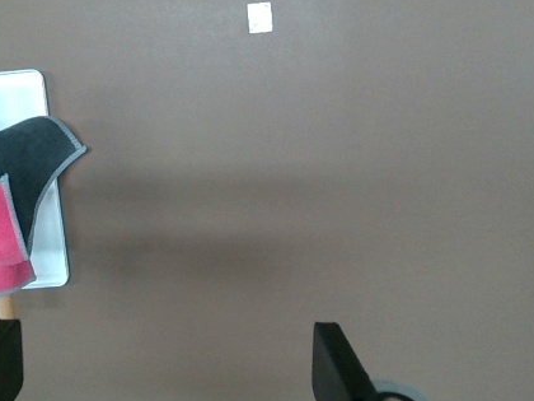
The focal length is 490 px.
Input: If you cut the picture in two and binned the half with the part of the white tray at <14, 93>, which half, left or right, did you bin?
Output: left
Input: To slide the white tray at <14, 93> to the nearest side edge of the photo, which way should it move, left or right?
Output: left
